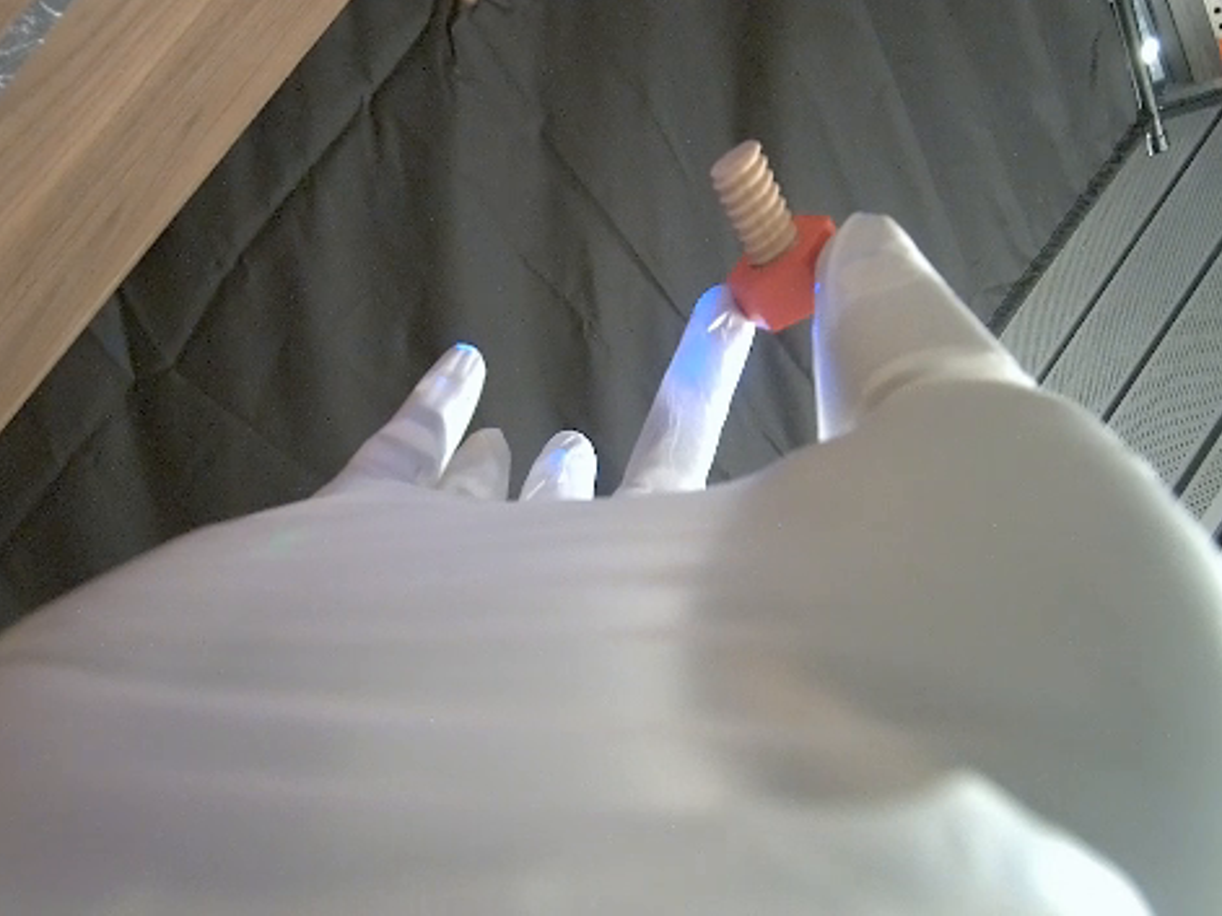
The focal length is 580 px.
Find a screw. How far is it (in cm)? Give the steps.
Pixel: (761, 234)
Endpoints: (729, 152), (778, 255)
Size in pixels = sqrt((778 - 729)^2 + (255 - 152)^2) = 114 px
Real size ≈ 2.3 cm
Depth = focal length * real size / size in pixels = 580 * 2.3 / 114 = 11.7 cm
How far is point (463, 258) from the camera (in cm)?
56.8
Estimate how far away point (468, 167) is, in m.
0.554
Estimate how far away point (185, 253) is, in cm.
48.7
